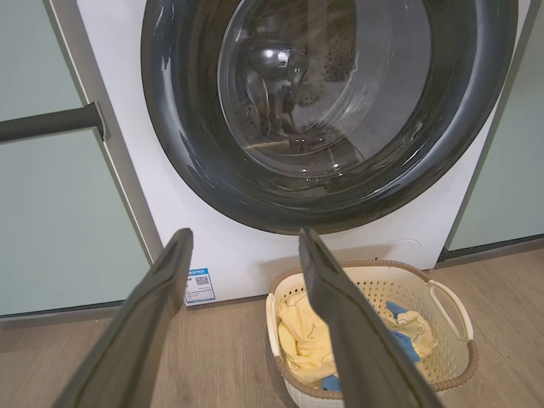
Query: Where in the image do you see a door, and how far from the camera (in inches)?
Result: (328, 113), 17.6 inches
